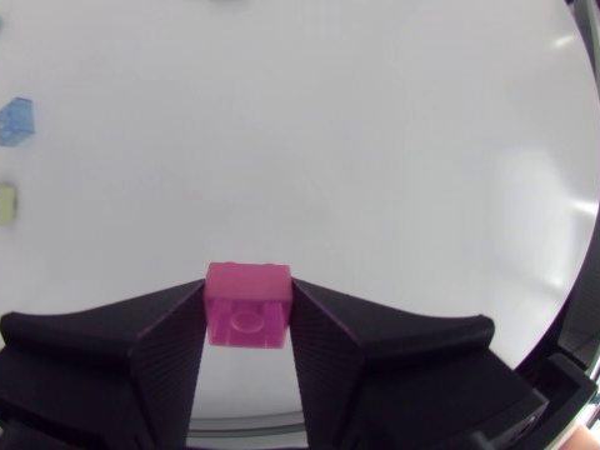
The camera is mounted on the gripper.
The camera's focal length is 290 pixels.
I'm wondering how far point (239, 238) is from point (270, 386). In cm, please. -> 12.7 centimeters.
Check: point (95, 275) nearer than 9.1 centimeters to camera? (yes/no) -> No.
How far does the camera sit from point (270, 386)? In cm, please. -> 20.3 centimeters.
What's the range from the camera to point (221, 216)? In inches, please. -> 6.9 inches.
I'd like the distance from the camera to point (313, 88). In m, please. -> 0.168 meters.
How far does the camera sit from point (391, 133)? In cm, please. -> 17.9 centimeters.
